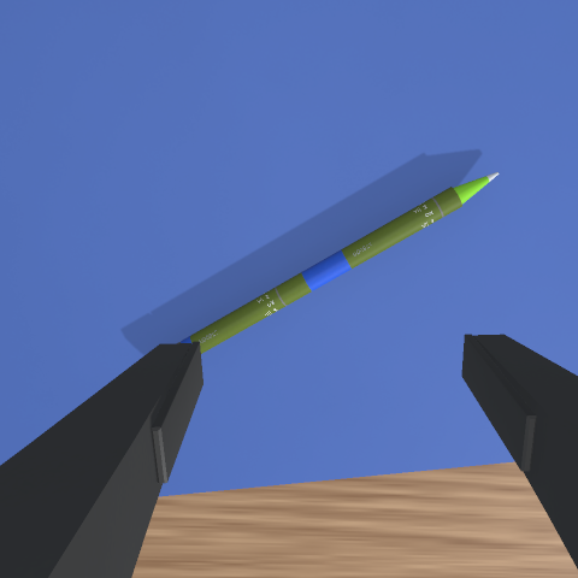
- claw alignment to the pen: Right by 0 cm, then up by 1 cm
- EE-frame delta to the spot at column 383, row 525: Right by 2 cm, then down by 9 cm, then forward by 5 cm
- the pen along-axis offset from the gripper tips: 4 cm
